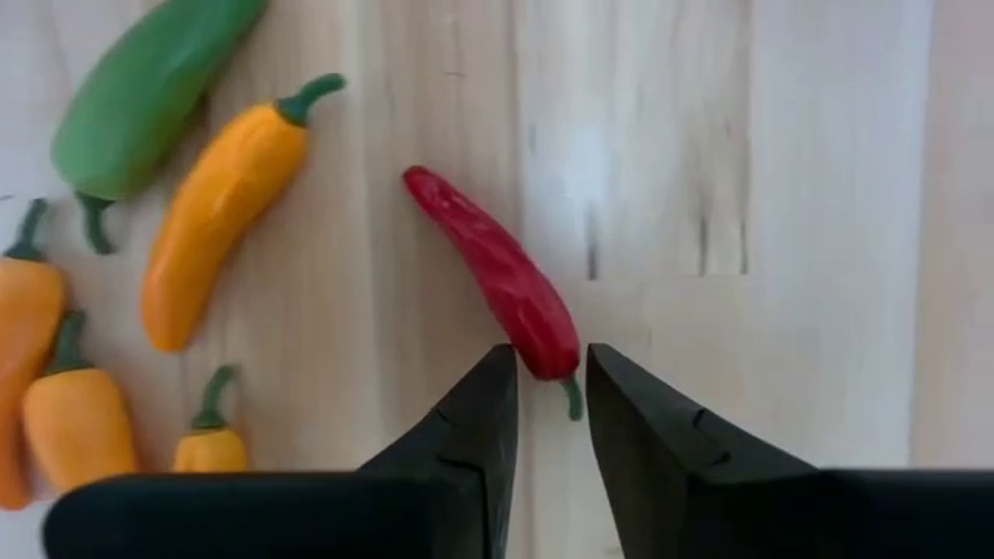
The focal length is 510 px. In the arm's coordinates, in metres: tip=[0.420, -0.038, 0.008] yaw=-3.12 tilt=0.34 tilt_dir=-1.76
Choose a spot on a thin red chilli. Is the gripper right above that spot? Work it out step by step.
Thin red chilli: at (496, 267)
Where the gripper would land: (551, 368)
Gap right in the picture ≈ -0.013 m
Gap up in the picture ≈ 0.021 m
Picture right, in the arm's axes = (cos(yaw), sin(yaw)) = (cos(-3.12), sin(-3.12)) = (-1.000, -0.022)
Picture up, in the arm's axes = (-sin(yaw), cos(yaw)) = (0.022, -1.000)
Move = gap right * picture right + gap up * picture up = -0.013 * (-1.000, -0.022) + 0.021 * (0.022, -1.000) = (0.013, -0.021) m
Goal = tip + move = (0.420, -0.038) + (0.013, -0.021) = (0.433, -0.059) m
Distance to move = sqrt(0.013^2 + (-0.021)^2) = 0.025 m
Lined up (within 0.02 m)? 0.025 >= 0.02, so no
